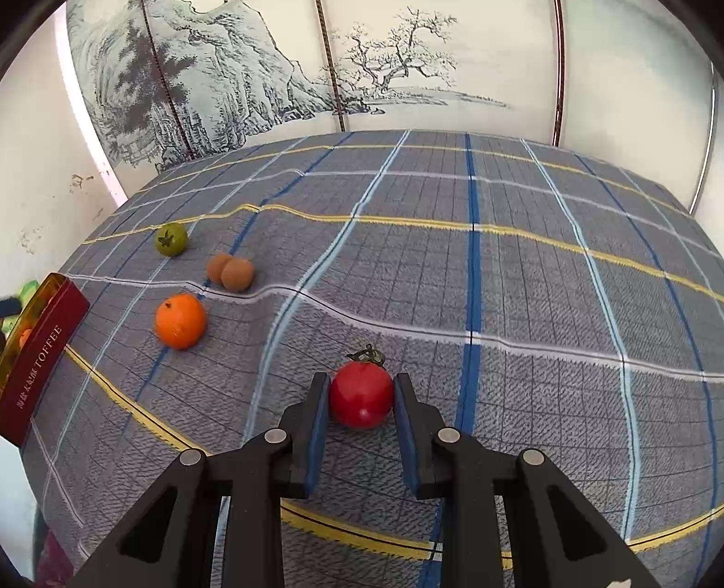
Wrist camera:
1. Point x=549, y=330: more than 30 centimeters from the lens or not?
No.
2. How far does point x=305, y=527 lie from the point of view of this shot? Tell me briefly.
Point x=305, y=527 is at a depth of 8.8 centimeters.
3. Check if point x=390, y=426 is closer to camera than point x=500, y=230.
Yes.
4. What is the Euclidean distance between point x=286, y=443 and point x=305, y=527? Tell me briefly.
The Euclidean distance from point x=286, y=443 to point x=305, y=527 measures 5.7 centimeters.
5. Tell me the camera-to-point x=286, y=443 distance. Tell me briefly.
Along the camera's viewing axis, point x=286, y=443 is 7.2 centimeters out.
